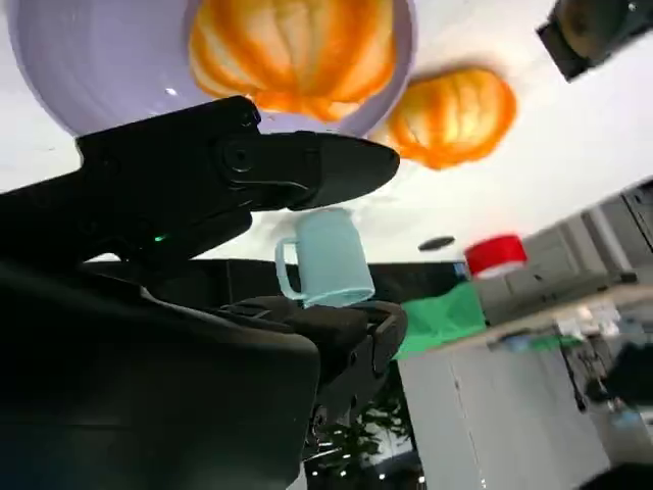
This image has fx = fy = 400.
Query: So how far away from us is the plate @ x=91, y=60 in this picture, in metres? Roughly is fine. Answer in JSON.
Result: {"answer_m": 0.20}
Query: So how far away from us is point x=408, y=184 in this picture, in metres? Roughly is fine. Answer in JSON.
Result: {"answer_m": 0.41}
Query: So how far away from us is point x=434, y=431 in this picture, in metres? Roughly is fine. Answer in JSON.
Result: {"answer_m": 2.44}
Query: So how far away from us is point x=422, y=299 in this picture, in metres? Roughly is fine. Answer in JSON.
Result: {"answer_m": 0.95}
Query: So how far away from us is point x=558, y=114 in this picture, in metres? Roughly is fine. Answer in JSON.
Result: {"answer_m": 0.34}
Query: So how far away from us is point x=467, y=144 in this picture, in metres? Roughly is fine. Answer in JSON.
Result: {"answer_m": 0.29}
